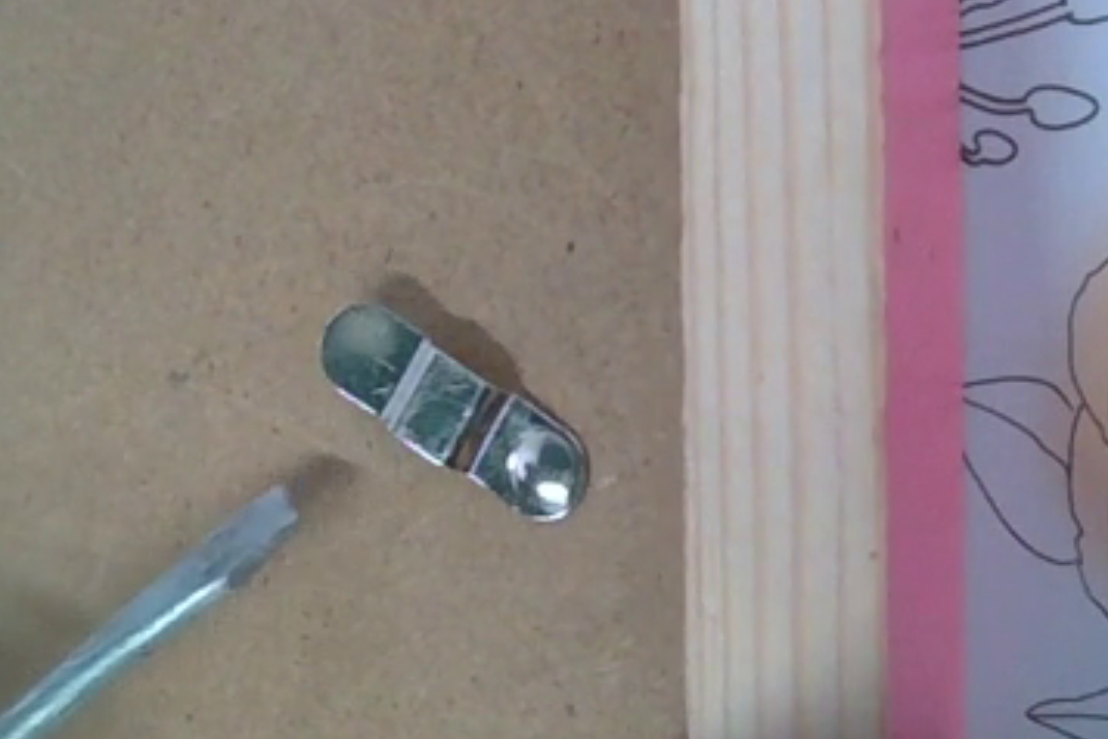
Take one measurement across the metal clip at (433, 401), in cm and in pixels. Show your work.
Physical size: about 2.4 cm
Edge pixels: (327, 333), (580, 495)
Apparent size = sqrt((580 - 327)^2 + (495 - 333)^2) = 300 px
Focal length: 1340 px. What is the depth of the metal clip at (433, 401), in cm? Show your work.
Depth = focal length * physical size / apparent size = 1340 * 2.4 / 300 = 10.7 cm
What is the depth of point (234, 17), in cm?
11.0
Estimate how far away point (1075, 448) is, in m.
0.10
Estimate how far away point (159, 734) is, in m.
0.12
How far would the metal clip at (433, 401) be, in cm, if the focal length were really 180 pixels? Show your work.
Depth = focal length * physical size / apparent size = 180 * 2.4 / 300 = 1.4 cm
